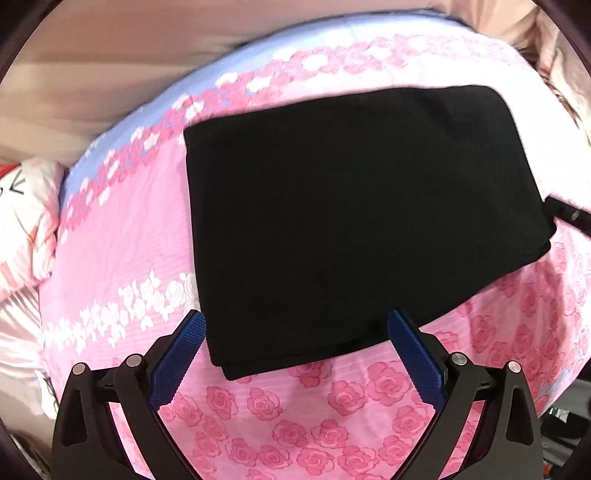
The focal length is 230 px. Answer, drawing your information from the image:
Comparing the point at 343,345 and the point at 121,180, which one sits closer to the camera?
the point at 343,345

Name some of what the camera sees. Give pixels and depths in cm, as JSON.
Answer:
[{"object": "pink bedsheet", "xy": [110, 236], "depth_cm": 25.6}, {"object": "pants", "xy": [354, 221], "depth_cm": 17.2}]

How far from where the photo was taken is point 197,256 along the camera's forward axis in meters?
0.196

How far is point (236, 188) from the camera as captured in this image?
0.649ft

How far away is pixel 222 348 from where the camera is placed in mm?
169

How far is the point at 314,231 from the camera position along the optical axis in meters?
0.176

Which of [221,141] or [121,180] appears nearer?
[221,141]

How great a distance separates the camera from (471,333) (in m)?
0.140

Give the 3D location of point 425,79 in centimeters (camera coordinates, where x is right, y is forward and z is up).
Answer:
(17.2, 20.8, 22.5)

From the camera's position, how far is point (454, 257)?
15.2cm

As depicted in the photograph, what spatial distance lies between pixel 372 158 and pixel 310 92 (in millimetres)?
135

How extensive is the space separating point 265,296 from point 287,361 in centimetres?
5.5

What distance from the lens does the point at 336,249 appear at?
17.0cm

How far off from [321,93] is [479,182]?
204 millimetres

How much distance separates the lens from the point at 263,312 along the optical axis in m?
0.169

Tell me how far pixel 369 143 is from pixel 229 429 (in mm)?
300

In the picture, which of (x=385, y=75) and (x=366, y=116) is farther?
(x=385, y=75)

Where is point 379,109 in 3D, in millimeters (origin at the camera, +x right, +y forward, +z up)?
(85, 192, 141)
